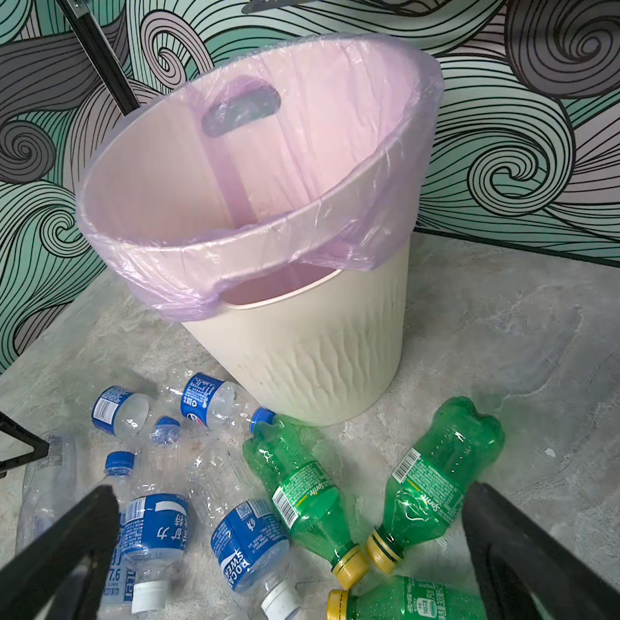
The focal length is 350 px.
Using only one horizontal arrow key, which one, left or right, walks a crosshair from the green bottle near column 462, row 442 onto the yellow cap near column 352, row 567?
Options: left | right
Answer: left
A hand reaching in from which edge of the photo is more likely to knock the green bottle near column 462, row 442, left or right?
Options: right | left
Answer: right
